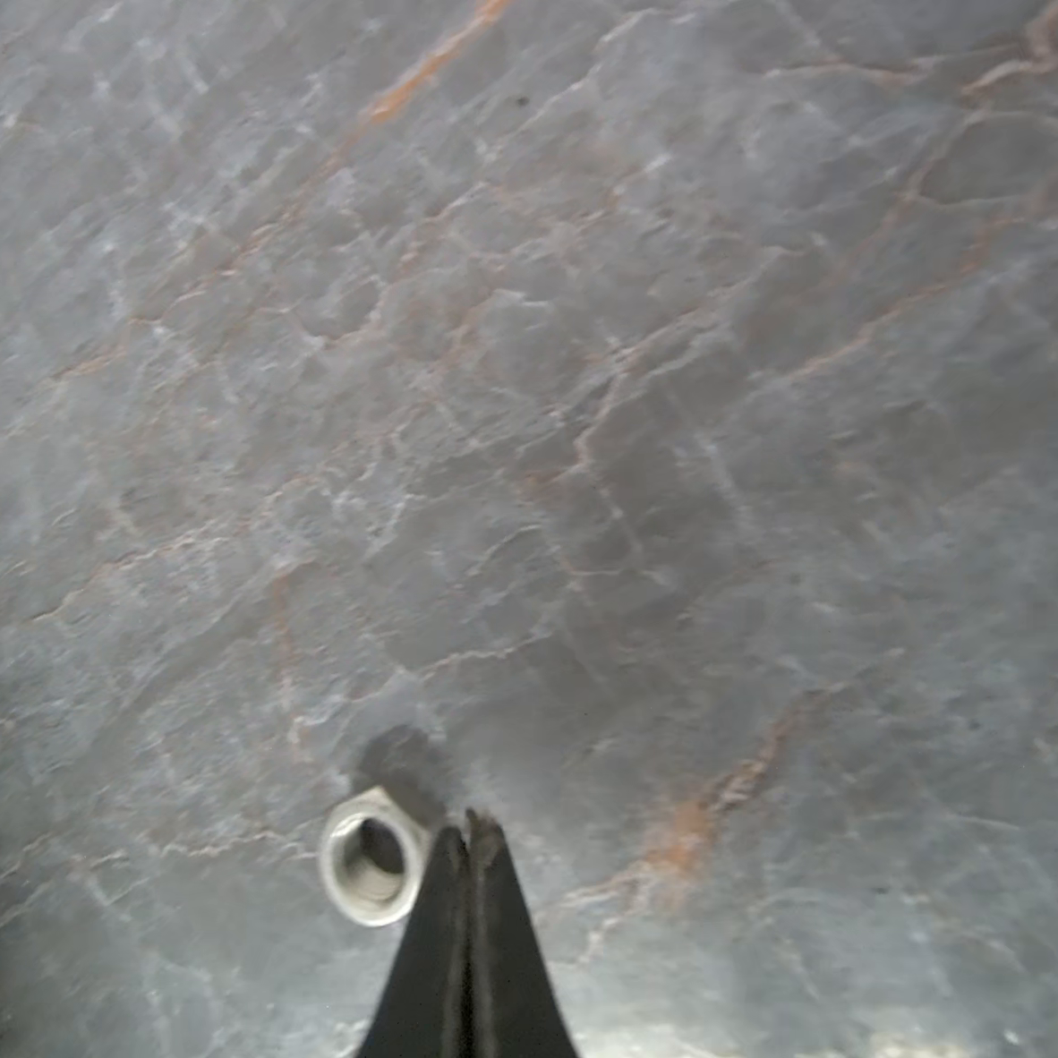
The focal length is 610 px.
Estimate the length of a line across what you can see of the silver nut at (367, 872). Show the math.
True span ≈ 2.5 cm
Opposite edges: (355, 921), (389, 794)
Apparent span = √((389 - 355)² + (921 - 794)²) = 131 px
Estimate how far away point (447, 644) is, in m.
0.133
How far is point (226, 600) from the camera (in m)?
0.151
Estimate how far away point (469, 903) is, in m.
0.075
